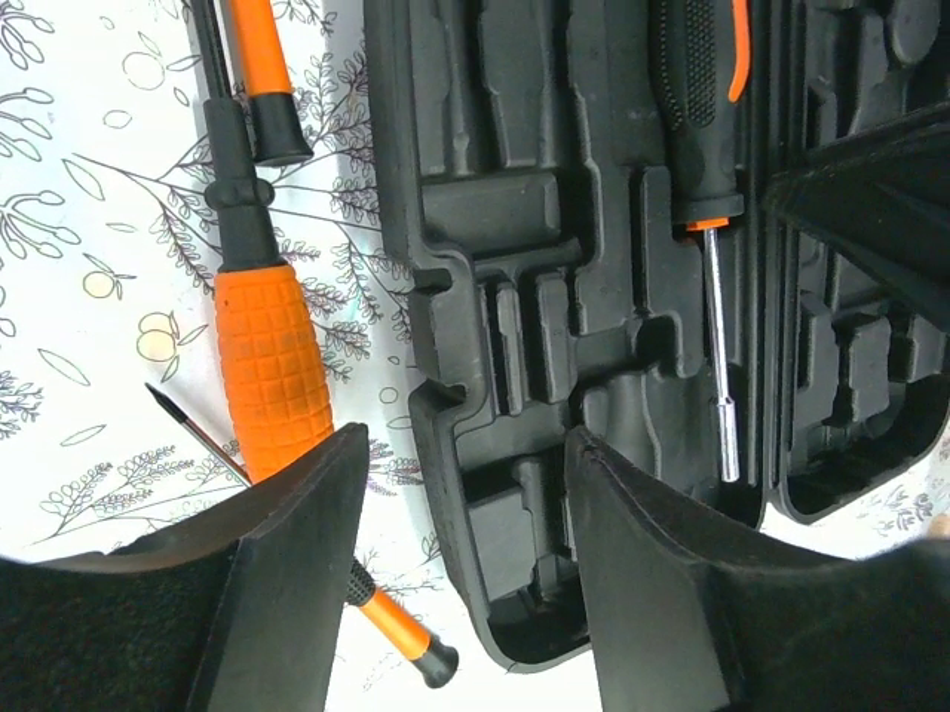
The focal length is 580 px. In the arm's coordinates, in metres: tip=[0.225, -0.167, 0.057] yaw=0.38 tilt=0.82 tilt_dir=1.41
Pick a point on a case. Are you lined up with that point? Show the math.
Case: at (558, 315)
Going straight down, the gripper lands at: (440, 421)
Offset right in the image ≈ 0.045 m
Offset up in the image ≈ 0.027 m
Image right, in the arm's axes = (cos(yaw), sin(yaw)) = (cos(0.38), sin(0.38)) = (0.929, 0.371)
Image up, in the arm's axes = (-sin(yaw), cos(yaw)) = (-0.371, 0.929)
Move = offset right × image right + offset up × image up = 0.045 × (0.929, 0.371) + 0.027 × (-0.371, 0.929) = (0.032, 0.042) m
Goal = tip + move = (0.225, -0.167) + (0.032, 0.042) = (0.257, -0.125) m
Length of the move = √(0.032² + 0.042²) = 0.053 m
Lined up (within 0.02 m)? 0.053 ≥ 0.02, so no
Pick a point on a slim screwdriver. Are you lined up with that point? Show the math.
Slim screwdriver: at (420, 645)
Going straight down, the gripper lands at: (440, 421)
Offset right in the image ≈ 0.003 m
Offset up in the image ≈ -0.089 m
Image right, in the arm's axes = (cos(yaw), sin(yaw)) = (cos(0.38), sin(0.38)) = (0.929, 0.371)
Image up, in the arm's axes = (-sin(yaw), cos(yaw)) = (-0.371, 0.929)
Move = offset right × image right + offset up × image up = 0.003 × (0.929, 0.371) + (-0.089) × (-0.371, 0.929) = (0.036, -0.082) m
Goal = tip + move = (0.225, -0.167) + (0.036, -0.082) = (0.261, -0.249) m
Length of the move = √(0.036² + (-0.082)²) = 0.090 m
Lined up (within 0.02 m)? 0.090 ≥ 0.02, so no
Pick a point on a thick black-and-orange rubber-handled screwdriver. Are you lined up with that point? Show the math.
Thick black-and-orange rubber-handled screwdriver: at (701, 52)
Going straight down, the gripper lands at: (440, 421)
Offset right in the image ≈ 0.092 m
Offset up in the image ≈ 0.109 m
Image right, in the arm's axes = (cos(yaw), sin(yaw)) = (cos(0.38), sin(0.38)) = (0.929, 0.371)
Image up, in the arm's axes = (-sin(yaw), cos(yaw)) = (-0.371, 0.929)
Move = offset right × image right + offset up × image up = 0.092 × (0.929, 0.371) + 0.109 × (-0.371, 0.929) = (0.045, 0.135) m
Goal = tip + move = (0.225, -0.167) + (0.045, 0.135) = (0.270, -0.032) m
Length of the move = √(0.045² + 0.135²) = 0.142 m
Lined up (within 0.02 m)? 0.142 ≥ 0.02, so no
